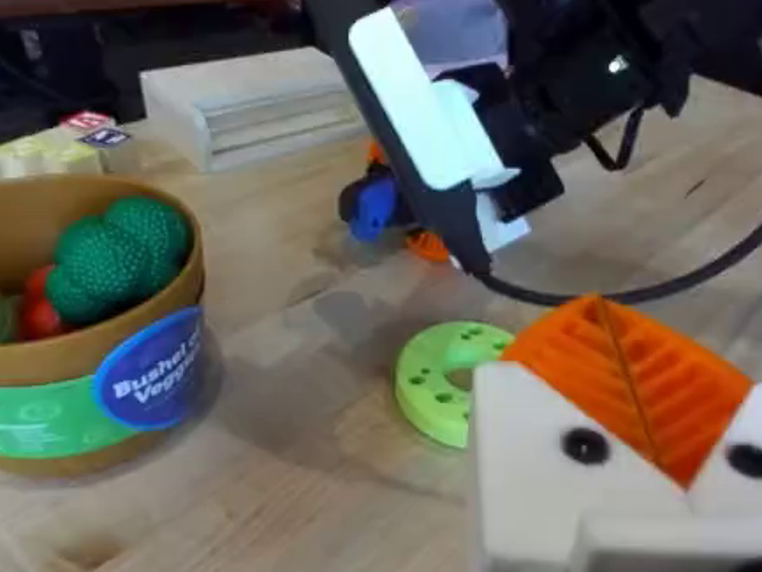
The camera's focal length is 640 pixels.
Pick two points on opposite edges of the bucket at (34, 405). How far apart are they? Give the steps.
Physical size ≈ 15.4 cm
Edge pixels: (43, 178), (43, 476)
Size in pixels = 476 - 178 = 298 px
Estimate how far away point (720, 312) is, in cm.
48.0
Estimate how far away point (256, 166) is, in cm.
57.6
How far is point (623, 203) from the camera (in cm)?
59.4
